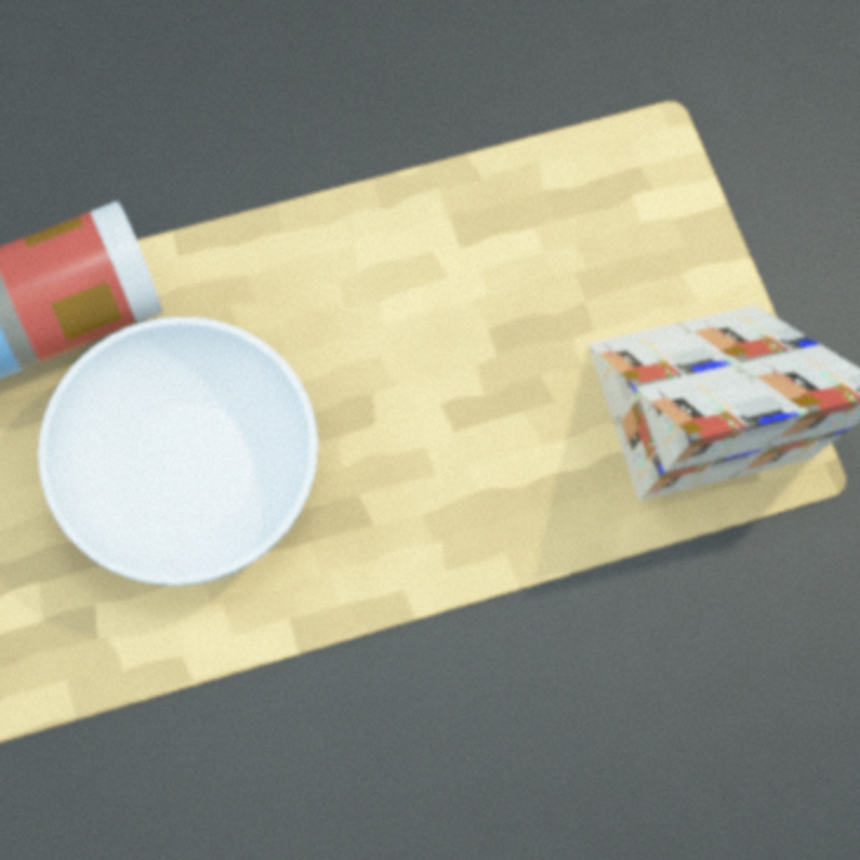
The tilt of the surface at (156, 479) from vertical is 90°.
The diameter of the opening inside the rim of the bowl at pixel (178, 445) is 0.132 meters.
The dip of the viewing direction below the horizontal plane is 72°.
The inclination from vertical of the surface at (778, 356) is 40°.
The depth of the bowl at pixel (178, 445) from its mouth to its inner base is 0.039 meters.
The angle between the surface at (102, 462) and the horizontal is 28°.
